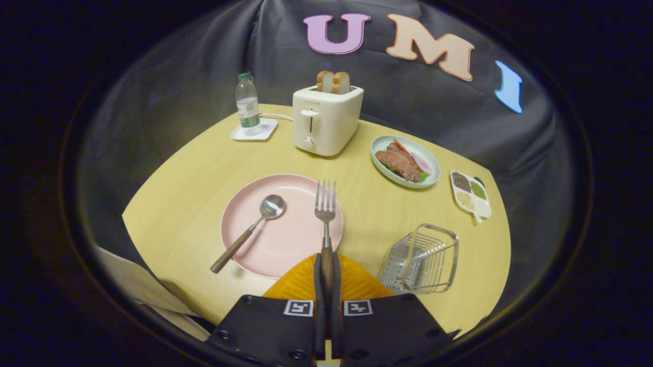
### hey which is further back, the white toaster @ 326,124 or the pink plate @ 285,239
the white toaster

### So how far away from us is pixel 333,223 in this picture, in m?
~0.284 m

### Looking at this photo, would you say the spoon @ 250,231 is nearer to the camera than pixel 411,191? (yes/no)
yes

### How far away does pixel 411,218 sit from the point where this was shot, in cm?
~31.5 cm

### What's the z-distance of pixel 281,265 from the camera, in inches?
~9.0 in

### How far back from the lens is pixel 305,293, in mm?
~80 mm

